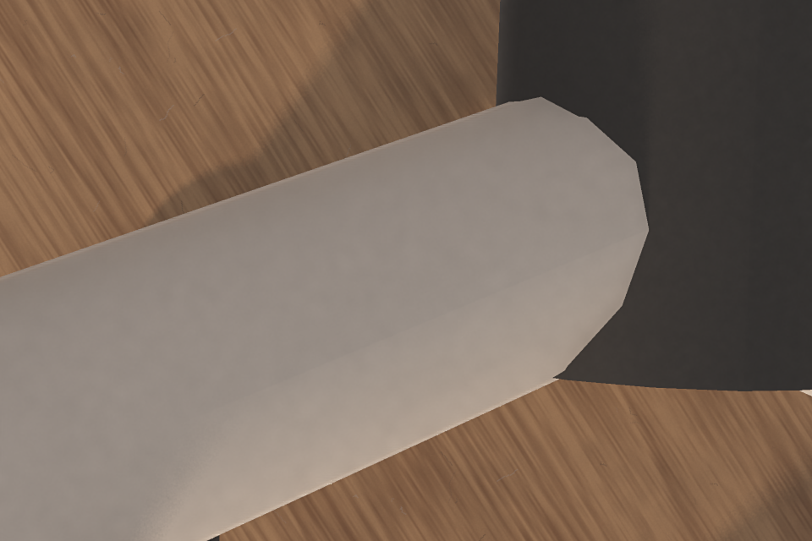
I'm wondering how far the point at <161, 247> is from the point at <495, 307>. Use cm. Just the number. 7.6
I'm wondering how far the point at <432, 106> is from the point at <183, 418>. Use cm. Just the number. 39.6
I'm wondering how far the point at <8, 379> is from the point at <64, 144>. Use cm. Just the number. 40.5
What's the camera depth reading for the point at <161, 247>? Use cm. Just the number. 24.4
Camera-to-point at <64, 144> range? Use cm. Just the number. 60.0
Compared with the point at <8, 379>, is the point at <495, 307> closer to the camera? Write 1 for yes and 0 for no. 0
The point at <183, 418> is how far from the camera? Use cm. Just the number. 22.7
Can you tell how far the point at <432, 106> is from the camera? Use cm. Just the number. 60.0
